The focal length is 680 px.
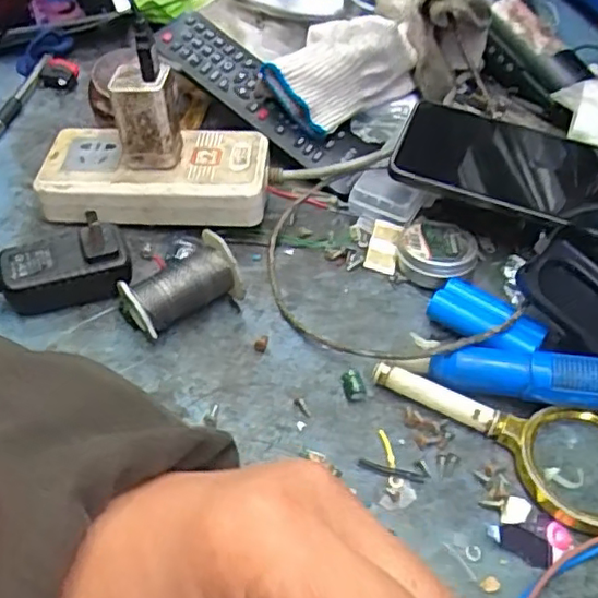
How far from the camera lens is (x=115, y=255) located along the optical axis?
0.40m

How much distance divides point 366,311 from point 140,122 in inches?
7.10

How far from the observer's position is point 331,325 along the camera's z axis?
0.42m

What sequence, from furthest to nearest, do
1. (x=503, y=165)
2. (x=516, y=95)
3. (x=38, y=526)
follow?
1. (x=503, y=165)
2. (x=516, y=95)
3. (x=38, y=526)

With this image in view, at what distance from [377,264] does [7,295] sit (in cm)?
22.8

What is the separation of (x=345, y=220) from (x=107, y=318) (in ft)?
0.58

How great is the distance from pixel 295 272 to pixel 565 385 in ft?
0.58

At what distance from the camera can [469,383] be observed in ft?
1.24

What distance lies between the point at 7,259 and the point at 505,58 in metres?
0.41

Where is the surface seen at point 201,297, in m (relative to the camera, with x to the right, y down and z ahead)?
(-0.056, -0.001, 0.395)

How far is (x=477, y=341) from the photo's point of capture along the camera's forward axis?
0.38 m

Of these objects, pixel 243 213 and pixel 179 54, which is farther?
pixel 179 54

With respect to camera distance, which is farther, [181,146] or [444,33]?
[444,33]

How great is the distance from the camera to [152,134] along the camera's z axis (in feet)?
1.38

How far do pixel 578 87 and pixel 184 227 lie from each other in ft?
1.06

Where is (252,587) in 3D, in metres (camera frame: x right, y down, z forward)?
(-0.011, 0.067, 0.161)

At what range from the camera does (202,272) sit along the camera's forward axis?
1.278ft

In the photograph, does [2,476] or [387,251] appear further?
[387,251]

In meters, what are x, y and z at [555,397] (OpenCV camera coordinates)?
(0.136, 0.052, 0.365)

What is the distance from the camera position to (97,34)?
0.63m

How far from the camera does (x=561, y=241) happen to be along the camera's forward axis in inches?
15.73

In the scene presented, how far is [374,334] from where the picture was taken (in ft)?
1.36

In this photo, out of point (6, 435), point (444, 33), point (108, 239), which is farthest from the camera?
point (444, 33)
